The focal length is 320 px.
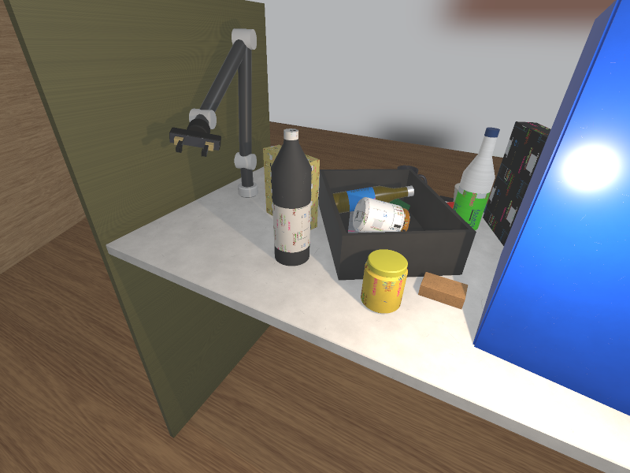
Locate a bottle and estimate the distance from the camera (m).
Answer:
[291, 202], 0.696 m

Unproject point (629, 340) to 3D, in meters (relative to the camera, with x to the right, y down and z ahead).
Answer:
(0.435, 0.143, 0.448)

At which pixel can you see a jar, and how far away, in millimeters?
(379, 217), 752 millimeters

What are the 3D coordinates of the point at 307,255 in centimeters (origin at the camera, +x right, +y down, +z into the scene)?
(-1.8, 4.8, 79.9)

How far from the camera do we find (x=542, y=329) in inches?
20.05

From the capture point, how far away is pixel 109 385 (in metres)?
1.51

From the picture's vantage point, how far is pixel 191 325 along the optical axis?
1.23 metres

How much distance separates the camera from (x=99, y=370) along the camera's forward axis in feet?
5.16

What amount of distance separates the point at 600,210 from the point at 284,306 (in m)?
0.53

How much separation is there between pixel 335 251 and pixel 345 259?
0.225 ft

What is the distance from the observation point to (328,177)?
1.03 meters

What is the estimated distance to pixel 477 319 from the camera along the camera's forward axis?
65.2 centimetres

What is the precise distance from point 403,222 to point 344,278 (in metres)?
0.20

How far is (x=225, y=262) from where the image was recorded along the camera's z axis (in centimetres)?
78.8

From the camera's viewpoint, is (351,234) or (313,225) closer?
(351,234)

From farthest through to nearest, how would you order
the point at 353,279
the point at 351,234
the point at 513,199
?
the point at 513,199, the point at 353,279, the point at 351,234

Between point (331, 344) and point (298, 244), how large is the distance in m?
0.25

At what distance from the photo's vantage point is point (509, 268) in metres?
0.50

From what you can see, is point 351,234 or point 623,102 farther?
point 351,234
